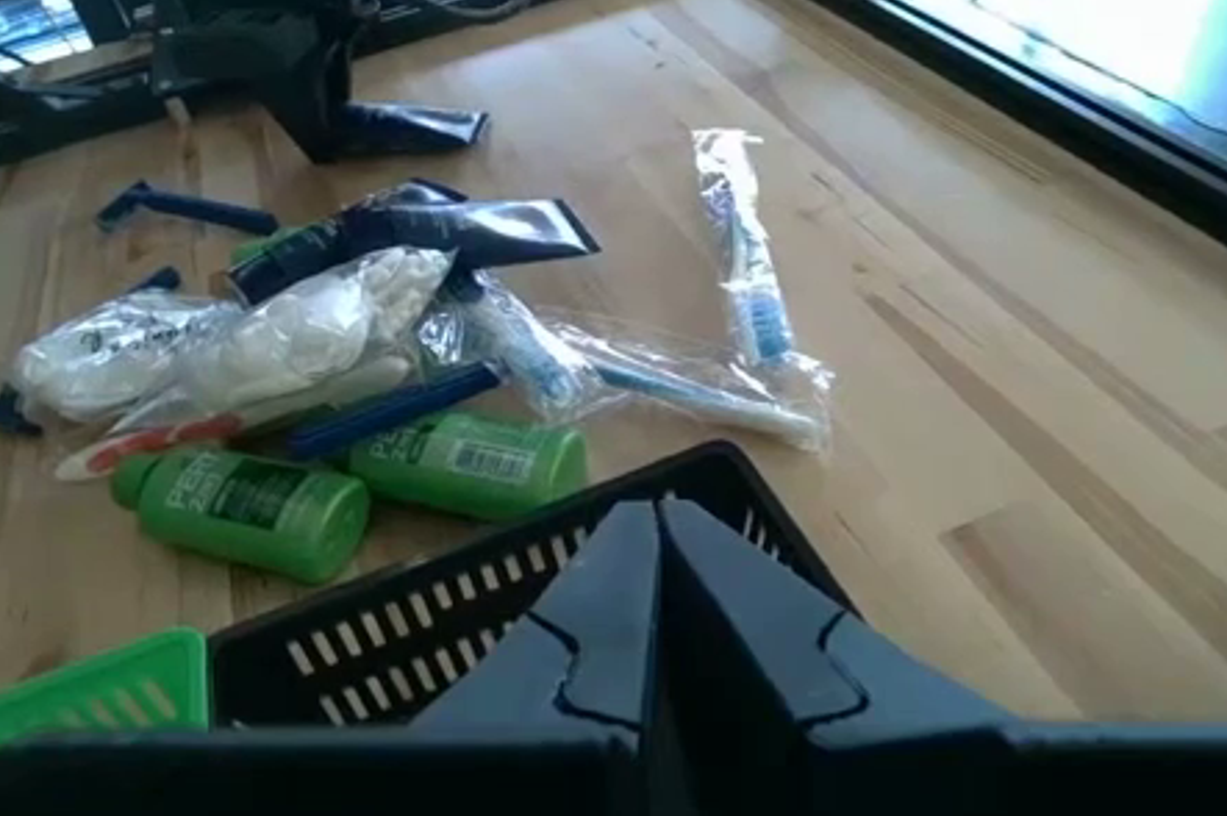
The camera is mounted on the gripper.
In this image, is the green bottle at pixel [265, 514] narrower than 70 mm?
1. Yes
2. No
1. Yes
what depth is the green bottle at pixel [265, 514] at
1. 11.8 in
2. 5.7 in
1. 11.8 in
